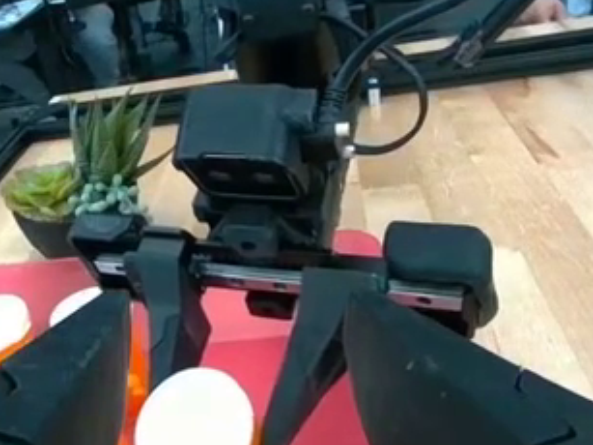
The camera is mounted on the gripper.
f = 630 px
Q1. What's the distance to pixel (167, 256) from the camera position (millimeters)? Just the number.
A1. 281

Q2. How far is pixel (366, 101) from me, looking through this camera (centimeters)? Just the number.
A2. 69.4

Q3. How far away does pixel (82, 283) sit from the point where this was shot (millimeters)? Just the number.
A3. 391

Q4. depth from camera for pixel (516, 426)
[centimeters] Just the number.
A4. 6.7

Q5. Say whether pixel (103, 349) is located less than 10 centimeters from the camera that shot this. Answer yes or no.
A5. Yes

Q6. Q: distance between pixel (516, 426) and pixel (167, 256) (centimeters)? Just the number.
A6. 22.9

